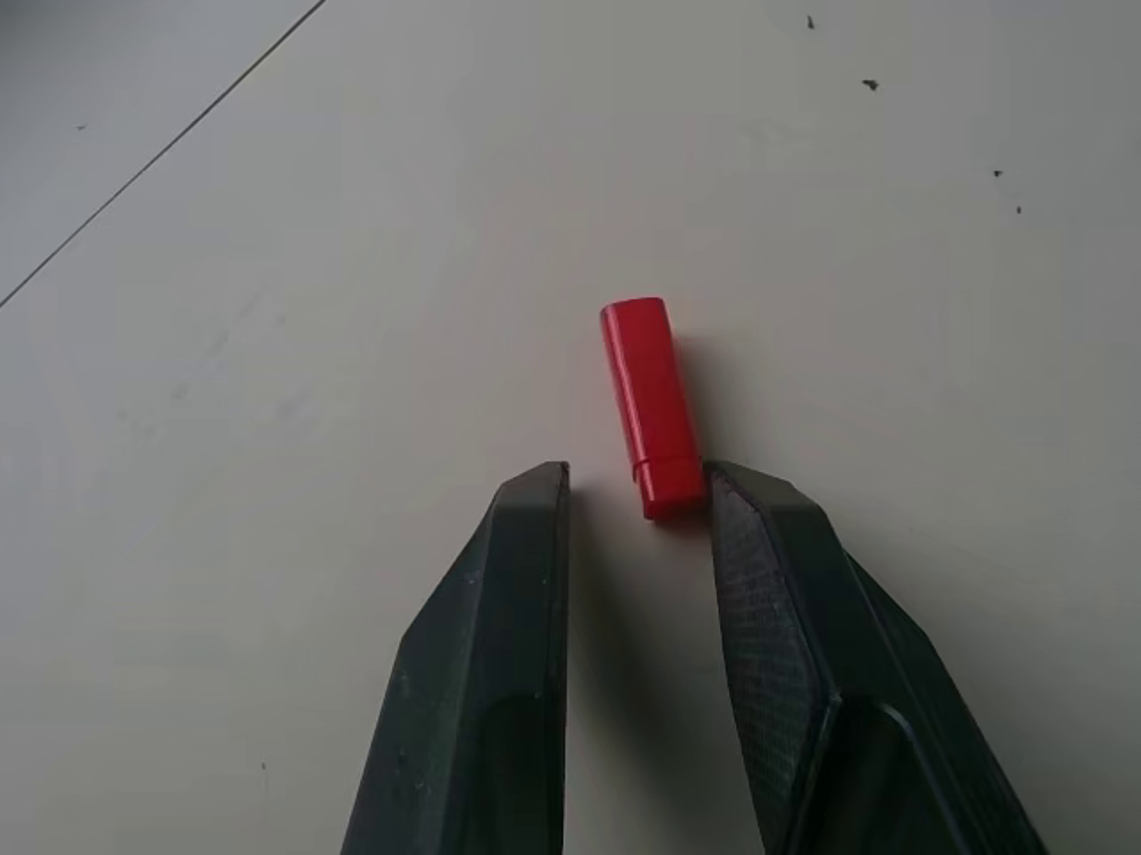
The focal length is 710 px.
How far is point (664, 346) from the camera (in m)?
0.100
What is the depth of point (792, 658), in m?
0.065
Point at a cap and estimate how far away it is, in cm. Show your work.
Position in the image: (651, 408)
Edges: (628, 300), (678, 515)
Size in the image = sqrt((678 - 628)^2 + (515 - 300)^2) = 221 px
True size ≈ 3.2 cm
Depth = focal length * true size / size in the image = 710 * 3.2 / 221 = 10.3 cm
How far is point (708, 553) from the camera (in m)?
0.099
